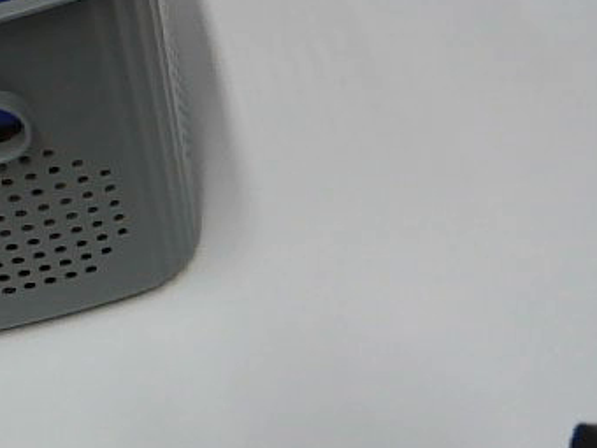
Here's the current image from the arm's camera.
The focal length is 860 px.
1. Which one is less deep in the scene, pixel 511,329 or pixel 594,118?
pixel 511,329
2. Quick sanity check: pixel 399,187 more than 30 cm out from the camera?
yes
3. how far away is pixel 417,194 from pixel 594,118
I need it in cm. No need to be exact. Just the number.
12
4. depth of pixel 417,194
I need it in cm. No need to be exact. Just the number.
50
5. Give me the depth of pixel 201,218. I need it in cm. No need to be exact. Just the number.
50
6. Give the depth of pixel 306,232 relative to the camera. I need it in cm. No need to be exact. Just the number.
48
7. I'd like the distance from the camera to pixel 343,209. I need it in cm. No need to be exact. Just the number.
50
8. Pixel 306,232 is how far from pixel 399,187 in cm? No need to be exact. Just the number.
6
